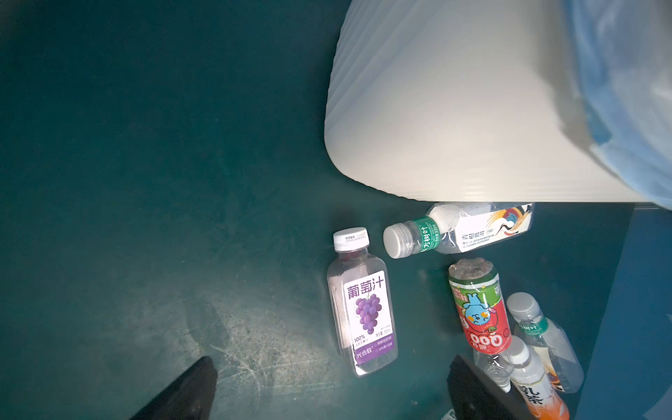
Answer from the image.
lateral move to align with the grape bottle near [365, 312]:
Right by 1.5 in.
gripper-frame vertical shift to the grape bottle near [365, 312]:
Down by 4.6 in.
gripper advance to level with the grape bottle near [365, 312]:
5.1 in.
